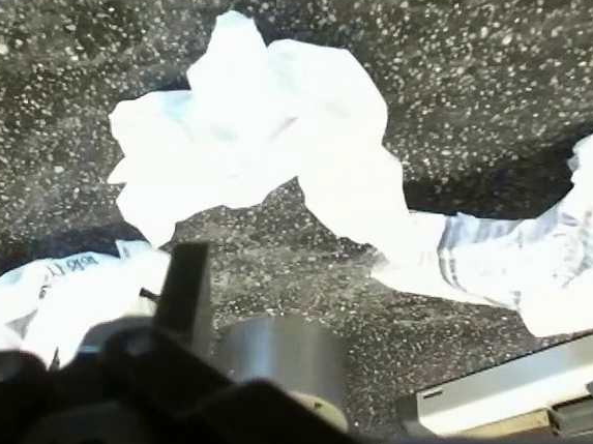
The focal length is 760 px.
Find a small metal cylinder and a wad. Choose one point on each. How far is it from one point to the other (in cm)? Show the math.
Small metal cylinder: at (285, 362), depth ≈ 44.0 cm
Wad: at (246, 129), depth ≈ 31.7 cm
Gap across the image ≈ 13.1 cm
Depth gap = 44.0 − 31.7 = 12.3 cm
Total distance = √(gap across the image² + depth gap²) = √(13.1² + 12.3²) = 18.0 cm
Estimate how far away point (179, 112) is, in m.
0.33
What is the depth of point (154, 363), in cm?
11.0
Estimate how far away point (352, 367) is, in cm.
49.5
